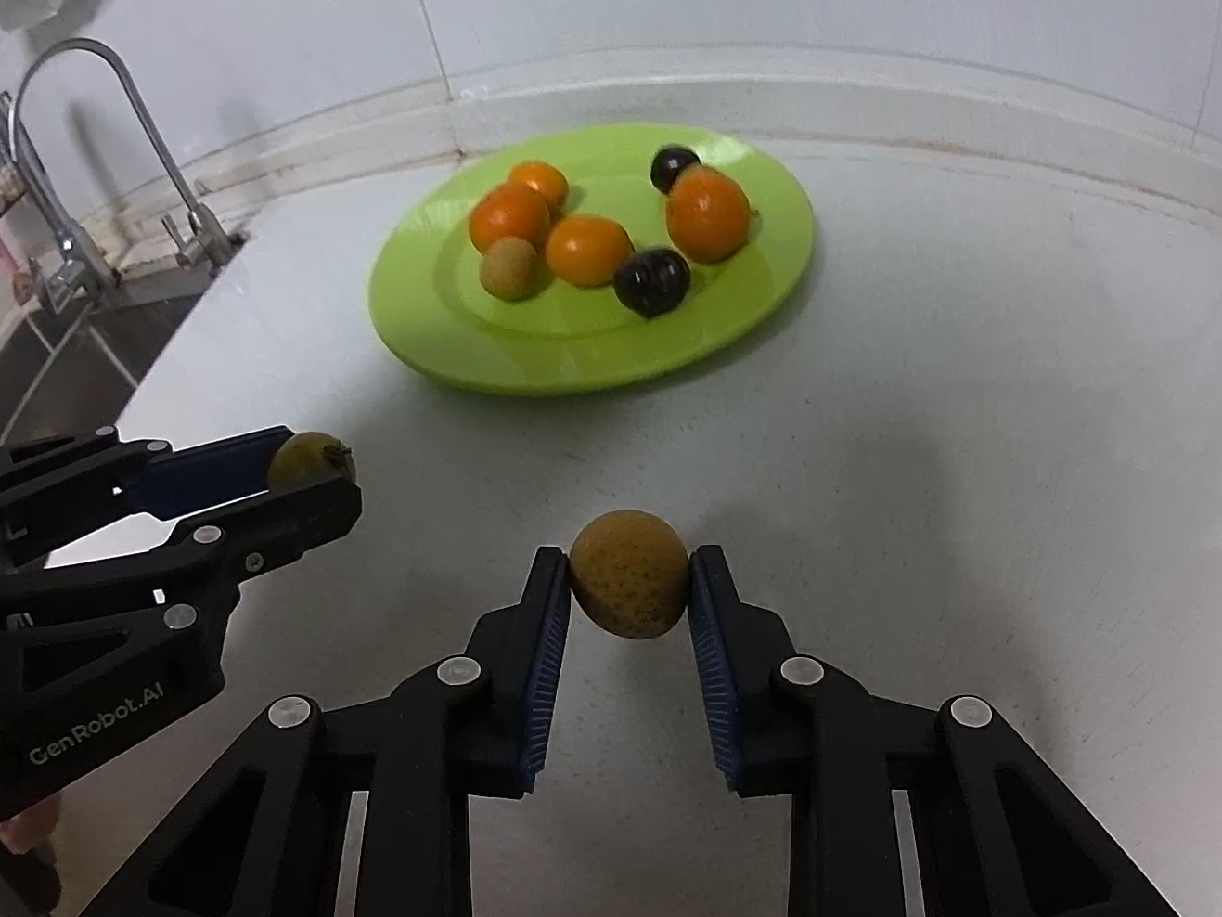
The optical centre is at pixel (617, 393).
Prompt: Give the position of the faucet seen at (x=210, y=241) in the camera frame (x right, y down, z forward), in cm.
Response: (-35.2, -14.1, 37.1)

